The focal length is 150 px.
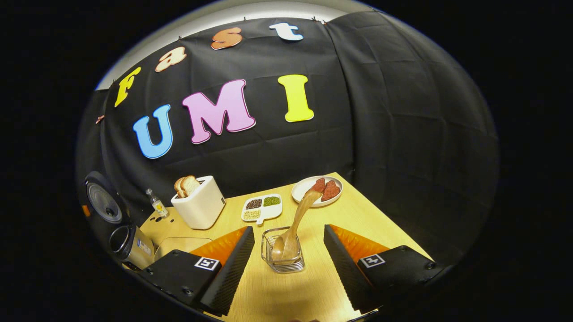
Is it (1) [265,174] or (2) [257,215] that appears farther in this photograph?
(1) [265,174]

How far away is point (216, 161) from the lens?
677mm

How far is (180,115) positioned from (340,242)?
0.827 m

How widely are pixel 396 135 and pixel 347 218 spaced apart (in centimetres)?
65.9

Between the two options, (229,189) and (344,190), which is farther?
(229,189)

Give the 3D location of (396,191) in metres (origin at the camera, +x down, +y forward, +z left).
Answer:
(0.201, 0.732, -0.729)

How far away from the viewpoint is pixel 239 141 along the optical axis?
681 mm

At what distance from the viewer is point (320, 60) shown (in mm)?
687

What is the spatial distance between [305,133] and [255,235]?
628mm

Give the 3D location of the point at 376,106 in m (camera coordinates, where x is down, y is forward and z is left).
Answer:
(-0.415, 0.705, -0.560)

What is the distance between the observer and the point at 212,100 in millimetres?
573

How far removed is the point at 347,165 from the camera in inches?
37.58

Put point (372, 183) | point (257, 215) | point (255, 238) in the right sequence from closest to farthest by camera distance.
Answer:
1. point (255, 238)
2. point (257, 215)
3. point (372, 183)

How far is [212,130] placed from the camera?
24.51 inches

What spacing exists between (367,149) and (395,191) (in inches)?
15.12

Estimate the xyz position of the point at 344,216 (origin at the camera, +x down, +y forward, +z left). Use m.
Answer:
(0.190, 0.410, -0.186)

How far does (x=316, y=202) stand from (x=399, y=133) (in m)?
0.683

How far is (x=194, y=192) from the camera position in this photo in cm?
42.5

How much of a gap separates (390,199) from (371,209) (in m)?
0.590

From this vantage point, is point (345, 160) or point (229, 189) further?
point (345, 160)

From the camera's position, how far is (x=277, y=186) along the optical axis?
2.657 ft

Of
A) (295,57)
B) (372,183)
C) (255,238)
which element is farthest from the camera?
(372,183)

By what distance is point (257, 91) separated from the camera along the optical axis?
25.00 inches
